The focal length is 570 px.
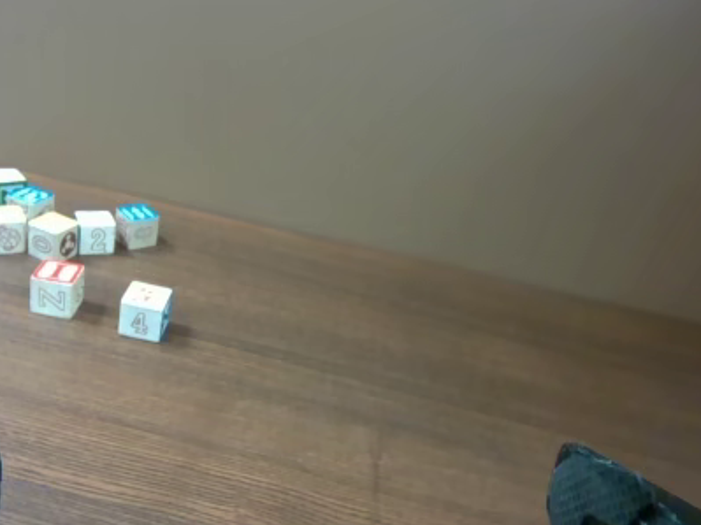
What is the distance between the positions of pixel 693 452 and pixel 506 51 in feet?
1.218

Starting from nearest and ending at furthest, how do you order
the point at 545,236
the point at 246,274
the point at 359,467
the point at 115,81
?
1. the point at 359,467
2. the point at 246,274
3. the point at 115,81
4. the point at 545,236

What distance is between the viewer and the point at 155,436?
0.318 metres

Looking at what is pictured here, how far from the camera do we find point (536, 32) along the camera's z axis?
0.553 m

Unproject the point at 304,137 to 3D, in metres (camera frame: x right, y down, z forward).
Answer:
(-0.049, -0.129, 0.588)

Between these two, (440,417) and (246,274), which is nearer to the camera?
(440,417)

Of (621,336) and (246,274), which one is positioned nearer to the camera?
(246,274)

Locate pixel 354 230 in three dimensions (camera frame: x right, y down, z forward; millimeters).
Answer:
(2, -35, 636)

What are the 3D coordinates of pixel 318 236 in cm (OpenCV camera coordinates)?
(-3.7, -2.9, 63.3)

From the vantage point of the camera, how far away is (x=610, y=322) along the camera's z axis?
63.2 centimetres

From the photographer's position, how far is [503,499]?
356mm

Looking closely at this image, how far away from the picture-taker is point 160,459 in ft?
1.000

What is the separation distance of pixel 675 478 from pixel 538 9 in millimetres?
403

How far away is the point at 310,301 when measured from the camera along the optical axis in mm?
502

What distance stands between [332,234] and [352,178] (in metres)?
0.068

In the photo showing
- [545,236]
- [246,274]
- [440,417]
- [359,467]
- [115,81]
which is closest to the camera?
[359,467]

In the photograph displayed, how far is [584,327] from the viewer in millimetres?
602

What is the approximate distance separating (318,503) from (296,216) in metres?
0.367

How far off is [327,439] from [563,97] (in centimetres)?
41.4

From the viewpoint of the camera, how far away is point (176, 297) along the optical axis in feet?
1.478

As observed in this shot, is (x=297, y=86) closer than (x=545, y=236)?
Yes

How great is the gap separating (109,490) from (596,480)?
263 millimetres

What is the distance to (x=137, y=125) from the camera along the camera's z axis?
1.888ft
